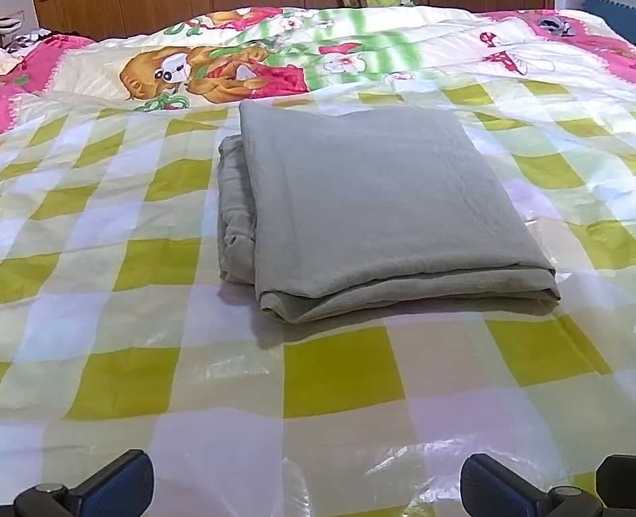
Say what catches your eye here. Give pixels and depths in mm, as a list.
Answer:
- cartoon-print quilt (235, 61): 743 mm
- yellow-and-white checked plastic sheet (342, 372): 232 mm

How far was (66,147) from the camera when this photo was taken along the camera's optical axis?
0.52 m

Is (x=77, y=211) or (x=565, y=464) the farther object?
(x=77, y=211)

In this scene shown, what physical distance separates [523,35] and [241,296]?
91.6 centimetres

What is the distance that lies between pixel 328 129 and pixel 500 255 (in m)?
0.18

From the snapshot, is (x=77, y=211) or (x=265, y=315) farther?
(x=77, y=211)

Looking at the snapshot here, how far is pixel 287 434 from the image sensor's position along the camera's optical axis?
0.656ft

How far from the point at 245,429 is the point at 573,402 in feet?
0.48

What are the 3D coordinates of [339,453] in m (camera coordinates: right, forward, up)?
(0.009, 0.187, -0.076)

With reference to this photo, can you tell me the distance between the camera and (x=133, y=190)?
40.7 cm

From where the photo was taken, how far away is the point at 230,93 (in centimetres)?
66.6

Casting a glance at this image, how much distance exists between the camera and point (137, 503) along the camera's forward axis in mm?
114

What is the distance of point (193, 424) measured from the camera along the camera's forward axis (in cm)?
20.4

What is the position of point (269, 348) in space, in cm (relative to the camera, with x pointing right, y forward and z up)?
(-2.4, 25.1, -4.5)

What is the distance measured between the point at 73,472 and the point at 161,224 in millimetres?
213

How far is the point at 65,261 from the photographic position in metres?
0.33

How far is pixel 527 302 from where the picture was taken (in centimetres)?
27.2
